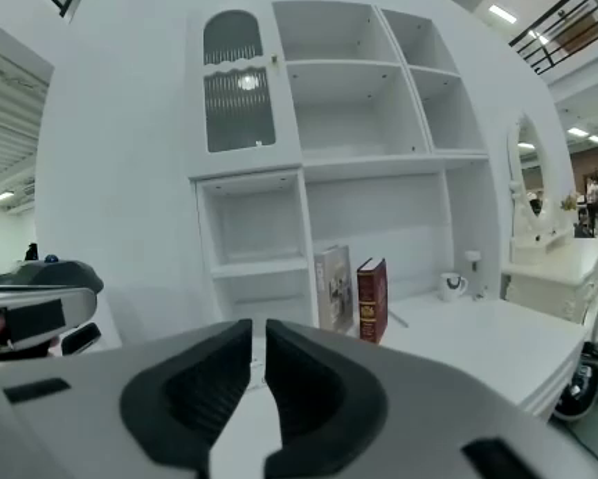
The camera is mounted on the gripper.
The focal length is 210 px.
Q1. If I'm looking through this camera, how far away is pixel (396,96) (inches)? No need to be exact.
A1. 24

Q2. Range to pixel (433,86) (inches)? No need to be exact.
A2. 26

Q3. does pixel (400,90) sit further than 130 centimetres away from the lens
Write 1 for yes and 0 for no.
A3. 0

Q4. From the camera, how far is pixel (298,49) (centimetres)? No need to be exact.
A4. 72

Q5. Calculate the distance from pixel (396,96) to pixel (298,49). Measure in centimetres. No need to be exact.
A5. 49

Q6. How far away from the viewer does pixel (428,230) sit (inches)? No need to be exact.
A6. 34

